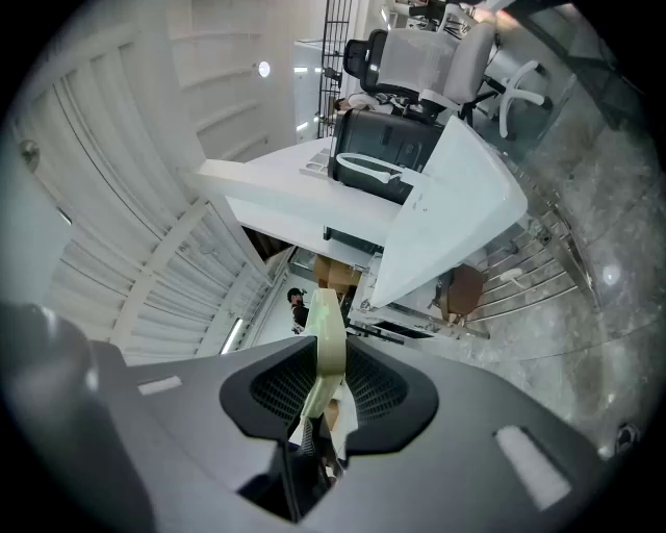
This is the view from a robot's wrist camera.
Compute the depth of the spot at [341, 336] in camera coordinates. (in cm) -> I'd estimate 10.4 centimetres.
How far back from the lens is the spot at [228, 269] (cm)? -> 244.0 centimetres.
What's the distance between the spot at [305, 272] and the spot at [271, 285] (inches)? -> approx 56.9 inches
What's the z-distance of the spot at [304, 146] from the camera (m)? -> Approximately 2.842 metres.
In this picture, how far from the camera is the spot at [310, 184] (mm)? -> The camera is 1009 millimetres from the spot at [310, 184].
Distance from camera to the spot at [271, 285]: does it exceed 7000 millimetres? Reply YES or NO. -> NO
